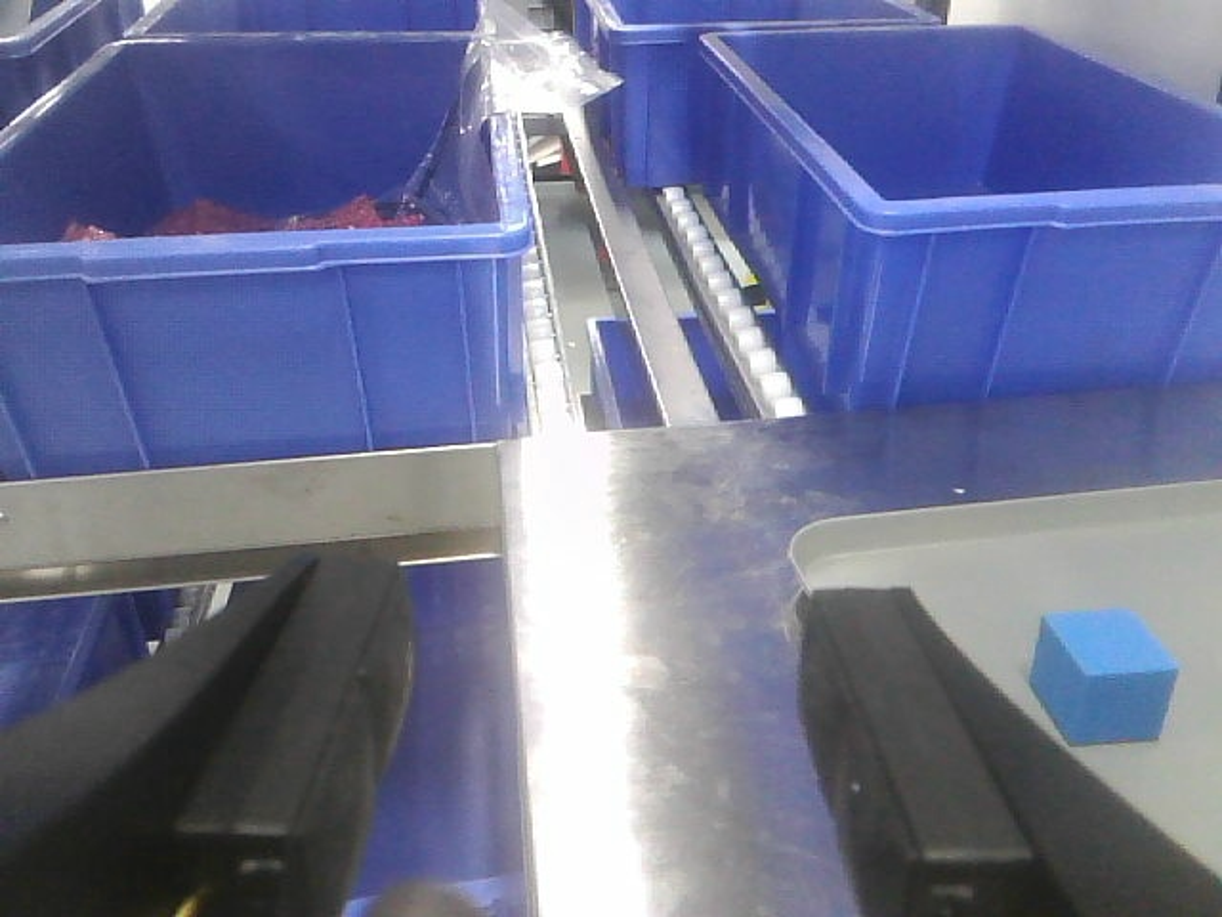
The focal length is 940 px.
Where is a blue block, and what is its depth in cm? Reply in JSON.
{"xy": [1104, 673], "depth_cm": 34.5}
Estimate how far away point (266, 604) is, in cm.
10.6
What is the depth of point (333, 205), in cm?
96.0
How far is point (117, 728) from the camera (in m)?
0.080
